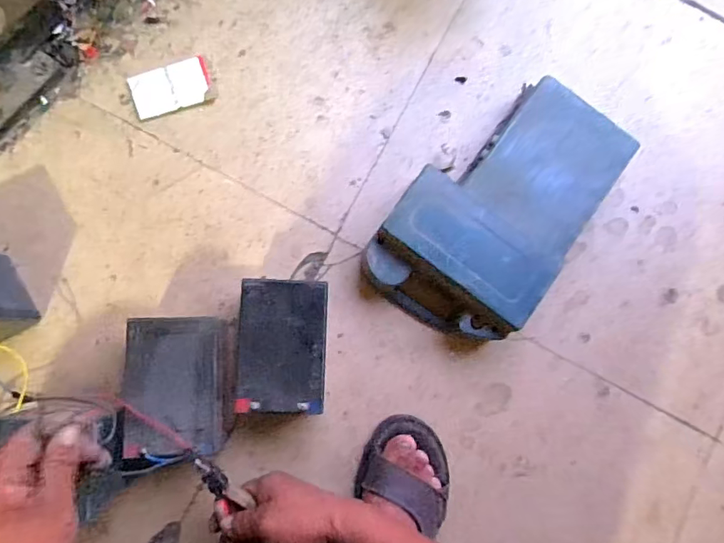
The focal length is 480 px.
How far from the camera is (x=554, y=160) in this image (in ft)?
2.084

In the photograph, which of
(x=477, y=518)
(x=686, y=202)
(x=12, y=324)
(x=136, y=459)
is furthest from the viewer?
(x=686, y=202)

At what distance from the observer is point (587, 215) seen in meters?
0.635

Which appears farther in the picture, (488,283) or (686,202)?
(686,202)

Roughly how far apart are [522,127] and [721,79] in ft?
1.145

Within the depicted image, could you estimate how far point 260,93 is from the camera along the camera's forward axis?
0.666 m

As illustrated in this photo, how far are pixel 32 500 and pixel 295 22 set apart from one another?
64.4cm

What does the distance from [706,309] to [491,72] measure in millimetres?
460

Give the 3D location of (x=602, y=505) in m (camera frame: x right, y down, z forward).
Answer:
(0.326, 0.318, 0.660)

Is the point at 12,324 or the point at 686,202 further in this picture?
the point at 686,202

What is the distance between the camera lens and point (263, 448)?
0.589 m

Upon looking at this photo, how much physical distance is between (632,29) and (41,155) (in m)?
0.865

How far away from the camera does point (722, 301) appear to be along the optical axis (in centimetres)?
71.5

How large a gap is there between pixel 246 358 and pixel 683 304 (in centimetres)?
61.5

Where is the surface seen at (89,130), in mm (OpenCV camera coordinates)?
(-364, -188, 640)

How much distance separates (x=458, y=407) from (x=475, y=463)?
7.7 centimetres

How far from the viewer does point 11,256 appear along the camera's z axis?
0.598m

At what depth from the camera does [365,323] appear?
0.649 m

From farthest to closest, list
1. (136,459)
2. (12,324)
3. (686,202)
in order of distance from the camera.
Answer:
1. (686,202)
2. (12,324)
3. (136,459)

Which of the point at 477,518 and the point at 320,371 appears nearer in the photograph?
the point at 320,371

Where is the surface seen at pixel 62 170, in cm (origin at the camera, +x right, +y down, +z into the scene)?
(-39.3, -13.3, 62.7)

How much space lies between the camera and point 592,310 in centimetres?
69.1

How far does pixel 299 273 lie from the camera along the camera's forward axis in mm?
636
